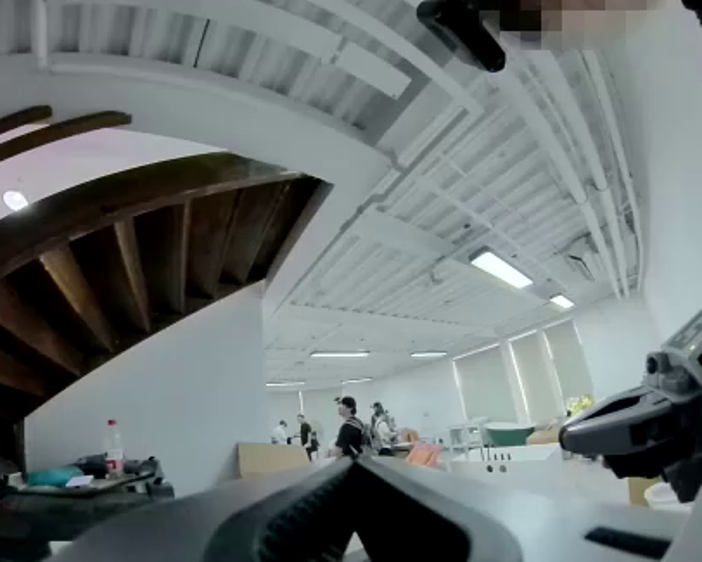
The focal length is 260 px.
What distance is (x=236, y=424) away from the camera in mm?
1675

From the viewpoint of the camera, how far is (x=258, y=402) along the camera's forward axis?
1.876 metres

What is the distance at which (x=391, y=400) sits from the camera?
693.4 centimetres

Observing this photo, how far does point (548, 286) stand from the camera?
12.303 feet

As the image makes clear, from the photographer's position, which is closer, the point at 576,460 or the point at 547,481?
the point at 547,481

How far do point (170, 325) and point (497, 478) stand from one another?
13.404 feet

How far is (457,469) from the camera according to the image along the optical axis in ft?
9.993

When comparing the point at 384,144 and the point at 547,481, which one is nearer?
the point at 384,144

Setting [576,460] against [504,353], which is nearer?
[576,460]

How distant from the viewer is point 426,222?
2156 mm

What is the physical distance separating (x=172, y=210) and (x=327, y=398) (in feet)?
19.992

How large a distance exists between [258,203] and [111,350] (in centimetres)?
134.9

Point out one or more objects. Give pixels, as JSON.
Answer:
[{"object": "wooden staircase", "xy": [56, 255]}]

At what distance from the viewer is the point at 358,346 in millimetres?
5096

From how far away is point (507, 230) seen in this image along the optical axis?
2.298m

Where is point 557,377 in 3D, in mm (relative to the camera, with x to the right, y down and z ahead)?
(4651, 1969, 4623)

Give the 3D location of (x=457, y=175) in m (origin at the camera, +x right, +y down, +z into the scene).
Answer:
(0.715, -0.738, 1.700)

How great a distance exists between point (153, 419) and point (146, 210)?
1.441m
